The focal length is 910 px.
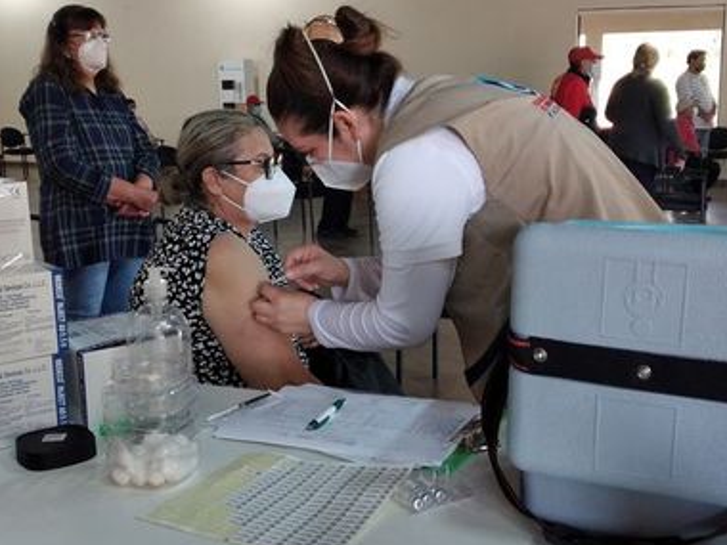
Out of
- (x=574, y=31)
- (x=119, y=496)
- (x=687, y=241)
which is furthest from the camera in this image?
(x=574, y=31)

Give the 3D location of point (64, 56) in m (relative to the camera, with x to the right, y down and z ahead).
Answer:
(-0.92, -0.66, 2.83)

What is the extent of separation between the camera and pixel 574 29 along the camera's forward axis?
971cm

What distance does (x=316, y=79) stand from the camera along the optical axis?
1.44 m

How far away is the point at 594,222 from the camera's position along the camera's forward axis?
95 centimetres

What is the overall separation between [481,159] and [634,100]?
5.02 meters

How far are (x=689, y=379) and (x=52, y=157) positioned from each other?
235 cm

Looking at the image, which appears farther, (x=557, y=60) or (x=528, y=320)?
(x=557, y=60)

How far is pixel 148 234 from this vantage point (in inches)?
120

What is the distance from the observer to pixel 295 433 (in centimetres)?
136

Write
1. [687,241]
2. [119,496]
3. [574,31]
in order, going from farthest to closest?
1. [574,31]
2. [119,496]
3. [687,241]

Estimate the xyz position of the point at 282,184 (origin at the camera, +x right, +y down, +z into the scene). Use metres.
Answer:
(-0.18, -0.19, 2.01)

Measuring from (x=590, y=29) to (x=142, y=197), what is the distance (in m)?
7.95

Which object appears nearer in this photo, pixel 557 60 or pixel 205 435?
pixel 205 435

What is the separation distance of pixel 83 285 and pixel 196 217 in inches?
45.9

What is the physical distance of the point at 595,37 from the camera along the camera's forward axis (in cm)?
988

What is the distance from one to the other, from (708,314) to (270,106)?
0.87 metres

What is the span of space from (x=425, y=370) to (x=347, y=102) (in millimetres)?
2288

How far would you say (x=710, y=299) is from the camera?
0.85m

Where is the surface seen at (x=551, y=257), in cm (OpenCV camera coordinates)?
(19, -2, 92)

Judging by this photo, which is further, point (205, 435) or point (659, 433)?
point (205, 435)

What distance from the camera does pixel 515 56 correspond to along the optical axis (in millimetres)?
10000

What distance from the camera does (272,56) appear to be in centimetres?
150
